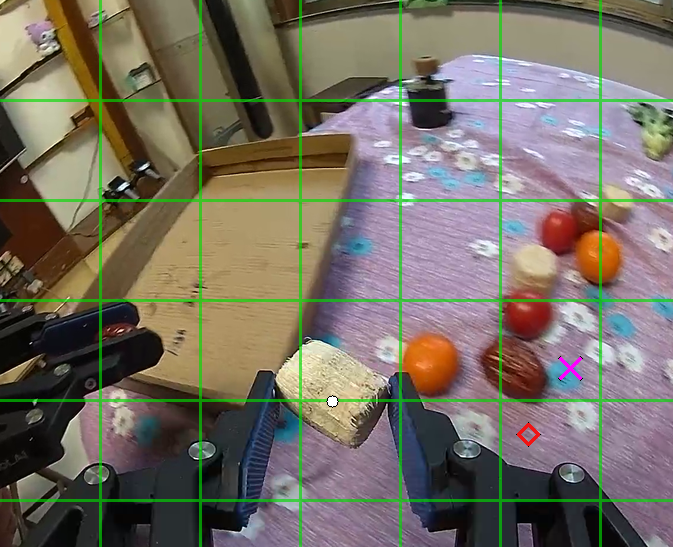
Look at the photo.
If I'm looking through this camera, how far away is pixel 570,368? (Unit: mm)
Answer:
The depth is 179 mm.
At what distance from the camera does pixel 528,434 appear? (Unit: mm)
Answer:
Its depth is about 161 mm.
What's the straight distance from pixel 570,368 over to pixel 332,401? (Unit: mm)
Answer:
roughly 160 mm
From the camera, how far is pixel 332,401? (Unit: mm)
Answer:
It's about 104 mm away.
